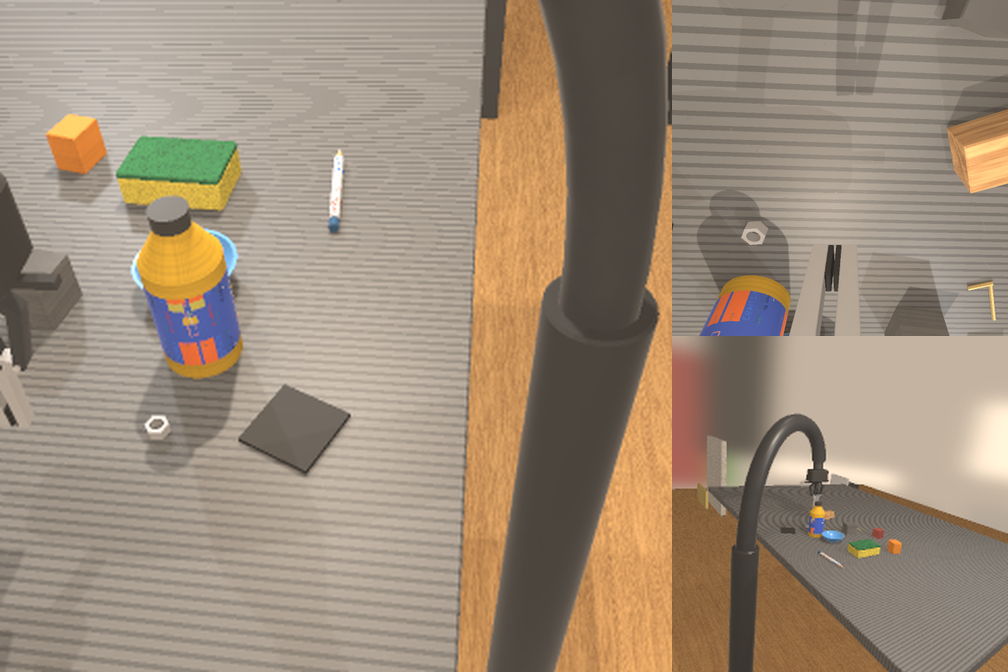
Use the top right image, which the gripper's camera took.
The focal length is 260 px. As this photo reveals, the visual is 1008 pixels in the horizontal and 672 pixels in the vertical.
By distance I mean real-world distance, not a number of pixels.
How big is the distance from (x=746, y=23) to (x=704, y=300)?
0.24 metres

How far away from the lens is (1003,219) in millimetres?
193

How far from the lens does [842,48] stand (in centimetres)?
14.0

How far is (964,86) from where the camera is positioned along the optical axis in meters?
0.15

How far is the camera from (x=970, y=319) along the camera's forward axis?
257 millimetres

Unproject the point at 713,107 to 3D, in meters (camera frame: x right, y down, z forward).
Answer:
(-0.076, -0.036, 0.160)

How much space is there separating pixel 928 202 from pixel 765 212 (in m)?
0.12

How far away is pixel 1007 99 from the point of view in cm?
14.9

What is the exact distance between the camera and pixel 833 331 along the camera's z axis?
0.27 metres

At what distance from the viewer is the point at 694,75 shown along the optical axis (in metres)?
0.15

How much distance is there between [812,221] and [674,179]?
0.10 meters

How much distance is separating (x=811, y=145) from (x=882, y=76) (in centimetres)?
6.2

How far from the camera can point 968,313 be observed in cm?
25.2

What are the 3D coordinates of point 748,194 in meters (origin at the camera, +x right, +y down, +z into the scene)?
(-0.066, 0.019, 0.190)

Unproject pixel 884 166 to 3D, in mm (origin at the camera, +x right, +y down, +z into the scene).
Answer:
(31, -1, 175)

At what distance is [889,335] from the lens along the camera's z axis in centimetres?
25.4
